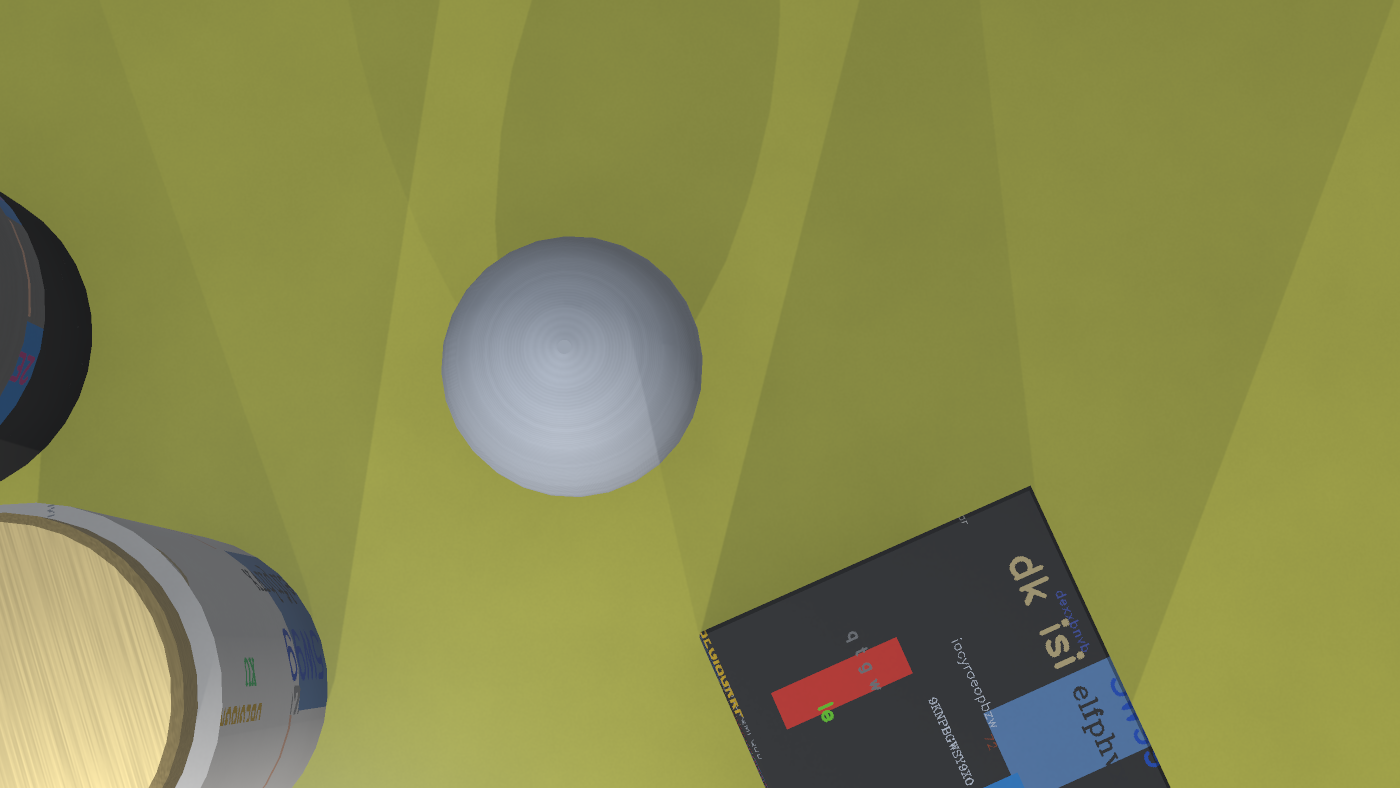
point-to-point distance the ball at (572, 366)–the spot at pixel (901, 763) (m):
0.147
estimated depth of the spot at pixel (1217, 320) (m):
0.546
closest between the ball at (572, 366) and the spot at pixel (83, 602):
spot at pixel (83, 602)
depth at the spot at pixel (901, 763) (m):
0.371
distance camera to the spot at pixel (732, 726) (m):
0.532
the spot at pixel (653, 385) depth (from camera) (m):
0.485
nearest pick (the spot at pixel (835, 193), the spot at pixel (747, 677)):
spot at pixel (747, 677)
